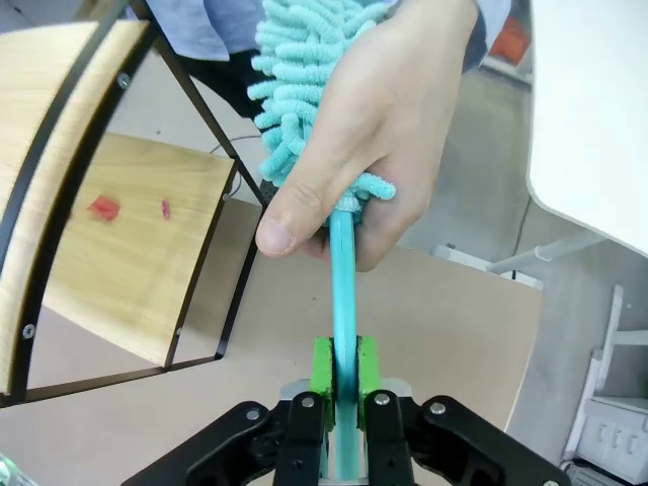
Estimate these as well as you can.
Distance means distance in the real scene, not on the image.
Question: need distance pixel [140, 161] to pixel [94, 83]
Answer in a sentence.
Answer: The real-world distance between pixel [140, 161] and pixel [94, 83] is approximately 19.7 centimeters.

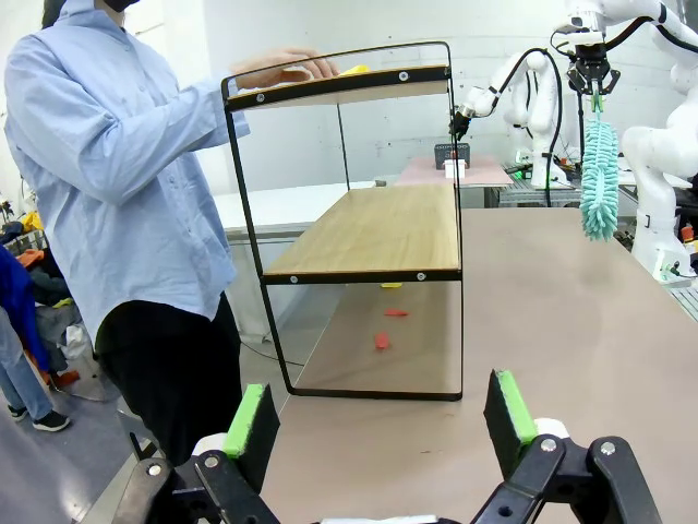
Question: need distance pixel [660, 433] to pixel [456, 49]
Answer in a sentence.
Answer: The real-world distance between pixel [660, 433] and pixel [456, 49] is approximately 331.2 centimeters.

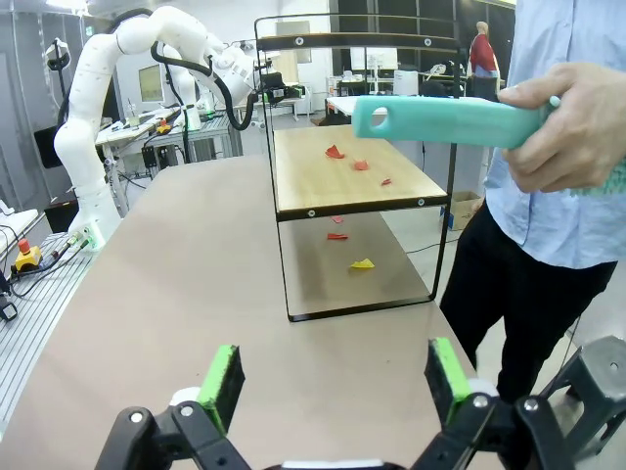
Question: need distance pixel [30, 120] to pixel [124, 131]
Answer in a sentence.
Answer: The real-world distance between pixel [30, 120] and pixel [124, 131] is approximately 133.2 centimeters.

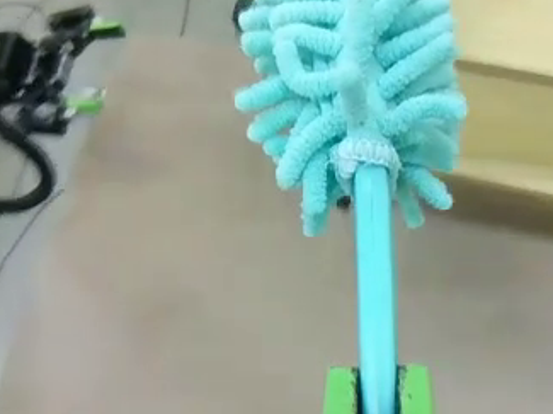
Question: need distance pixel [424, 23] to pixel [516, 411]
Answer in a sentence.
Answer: The real-world distance between pixel [424, 23] and pixel [516, 411] is approximately 52.7 centimeters.

